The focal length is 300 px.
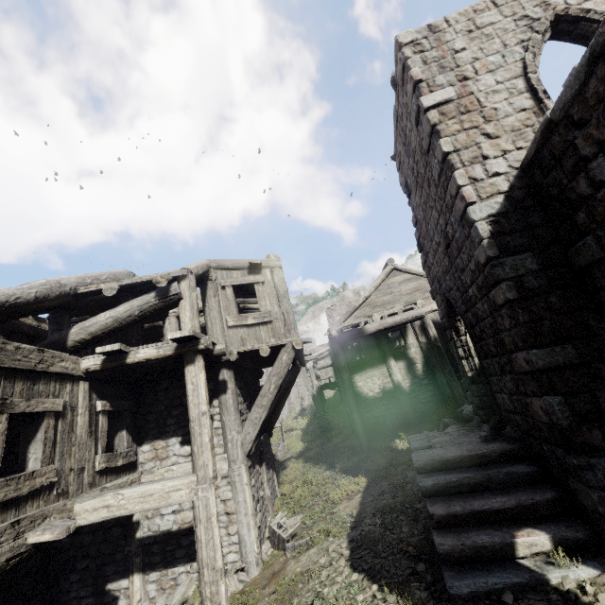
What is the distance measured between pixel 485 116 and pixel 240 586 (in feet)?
37.6

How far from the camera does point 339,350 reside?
14617 mm

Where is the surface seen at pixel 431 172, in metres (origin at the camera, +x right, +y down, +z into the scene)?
(3.26, -3.29, 7.65)

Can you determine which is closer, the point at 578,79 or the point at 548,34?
the point at 578,79

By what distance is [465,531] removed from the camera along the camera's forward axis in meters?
5.38

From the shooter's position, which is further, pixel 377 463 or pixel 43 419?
pixel 377 463

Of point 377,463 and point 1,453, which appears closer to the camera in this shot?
point 1,453

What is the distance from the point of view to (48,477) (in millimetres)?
5195

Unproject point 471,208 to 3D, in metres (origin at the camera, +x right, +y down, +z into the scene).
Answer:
(3.30, -1.84, 5.91)

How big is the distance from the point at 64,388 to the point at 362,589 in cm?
674

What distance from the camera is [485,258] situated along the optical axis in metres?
5.76

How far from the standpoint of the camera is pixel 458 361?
10438 millimetres

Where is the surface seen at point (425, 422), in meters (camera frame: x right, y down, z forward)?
(5.83, 5.65, 14.30)

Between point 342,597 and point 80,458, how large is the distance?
558 cm

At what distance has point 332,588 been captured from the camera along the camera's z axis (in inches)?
223

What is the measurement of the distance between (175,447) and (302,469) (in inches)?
342

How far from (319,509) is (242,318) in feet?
20.9

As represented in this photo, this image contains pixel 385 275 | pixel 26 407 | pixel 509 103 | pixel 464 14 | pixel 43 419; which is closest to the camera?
pixel 26 407

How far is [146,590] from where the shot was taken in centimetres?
699

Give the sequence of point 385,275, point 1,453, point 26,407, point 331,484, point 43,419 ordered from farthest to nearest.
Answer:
point 385,275 > point 331,484 > point 43,419 > point 26,407 > point 1,453

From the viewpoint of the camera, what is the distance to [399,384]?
51.1ft

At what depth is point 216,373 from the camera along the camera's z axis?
8555 mm

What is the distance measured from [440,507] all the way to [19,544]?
7.01 m
